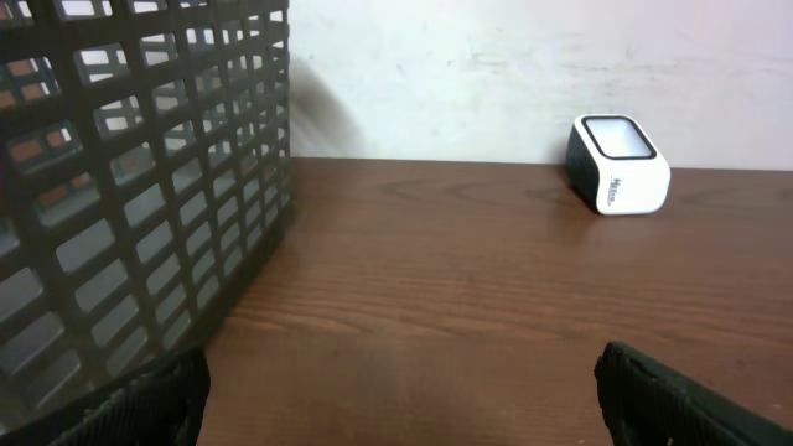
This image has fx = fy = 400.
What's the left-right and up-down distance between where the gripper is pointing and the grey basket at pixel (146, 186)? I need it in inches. About 5.0in to the left and 0.0in up.
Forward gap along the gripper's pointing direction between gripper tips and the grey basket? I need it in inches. Approx. 4.7in.
